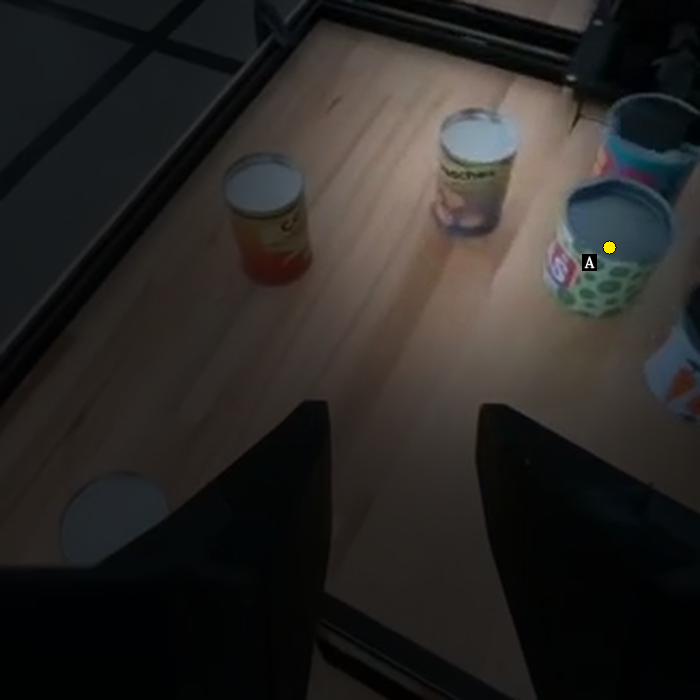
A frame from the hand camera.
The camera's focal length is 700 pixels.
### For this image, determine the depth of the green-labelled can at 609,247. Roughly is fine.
0.39 meters from the camera.

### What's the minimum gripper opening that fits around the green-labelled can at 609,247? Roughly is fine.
The green-labelled can at 609,247: about 0.06 meters.

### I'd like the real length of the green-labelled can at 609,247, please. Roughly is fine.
Estimated 0.08 meters.

